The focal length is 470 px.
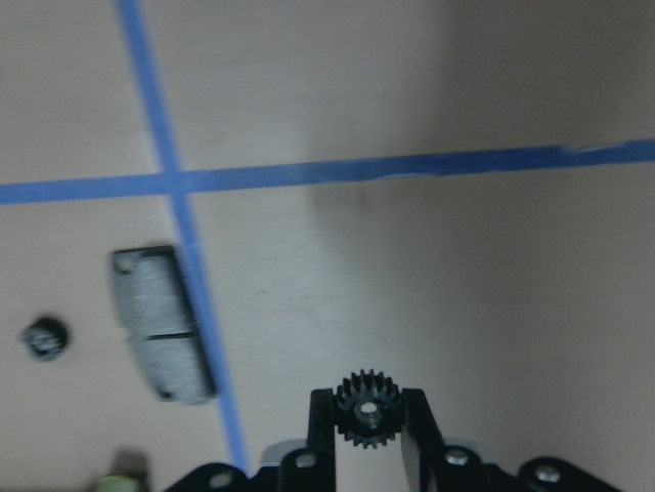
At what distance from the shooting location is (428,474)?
0.107m

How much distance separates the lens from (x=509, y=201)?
215 mm

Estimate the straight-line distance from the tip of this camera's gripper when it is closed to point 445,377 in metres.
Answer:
0.103

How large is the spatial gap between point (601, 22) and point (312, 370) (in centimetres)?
20.5

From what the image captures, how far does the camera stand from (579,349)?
0.787ft

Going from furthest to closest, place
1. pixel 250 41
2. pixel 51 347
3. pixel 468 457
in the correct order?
pixel 51 347 > pixel 250 41 > pixel 468 457

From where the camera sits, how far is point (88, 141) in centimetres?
21.7

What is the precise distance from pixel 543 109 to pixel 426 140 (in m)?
0.050

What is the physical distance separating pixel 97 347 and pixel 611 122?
0.274 metres

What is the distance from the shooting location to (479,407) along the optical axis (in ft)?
0.840

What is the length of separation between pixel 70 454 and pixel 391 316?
0.701ft

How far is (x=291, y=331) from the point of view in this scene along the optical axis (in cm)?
24.6

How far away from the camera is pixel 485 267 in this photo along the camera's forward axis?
22.7 centimetres

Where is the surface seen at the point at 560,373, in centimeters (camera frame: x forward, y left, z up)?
(24.6, -11.9, -6.5)

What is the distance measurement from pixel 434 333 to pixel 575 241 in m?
0.080

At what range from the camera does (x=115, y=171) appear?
0.221 metres

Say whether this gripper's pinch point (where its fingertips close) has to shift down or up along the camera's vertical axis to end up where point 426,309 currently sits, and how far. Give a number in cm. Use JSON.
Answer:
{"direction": "up", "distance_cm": 2.7}

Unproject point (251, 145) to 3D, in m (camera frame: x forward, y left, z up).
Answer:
(0.213, 0.035, 0.046)

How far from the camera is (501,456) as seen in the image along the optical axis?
267 mm

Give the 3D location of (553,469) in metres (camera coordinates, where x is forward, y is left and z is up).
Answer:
(0.106, -0.050, -0.050)

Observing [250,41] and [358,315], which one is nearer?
[250,41]

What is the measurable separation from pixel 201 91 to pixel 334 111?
0.192ft

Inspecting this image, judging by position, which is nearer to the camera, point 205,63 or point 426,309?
point 205,63

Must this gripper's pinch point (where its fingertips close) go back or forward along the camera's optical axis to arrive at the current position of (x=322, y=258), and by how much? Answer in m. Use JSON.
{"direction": "forward", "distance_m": 0.071}

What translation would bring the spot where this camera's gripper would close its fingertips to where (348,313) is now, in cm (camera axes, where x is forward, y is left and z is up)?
(8.0, 0.3, 2.4)

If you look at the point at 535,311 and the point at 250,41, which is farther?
the point at 535,311

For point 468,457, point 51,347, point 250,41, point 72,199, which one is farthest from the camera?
point 51,347
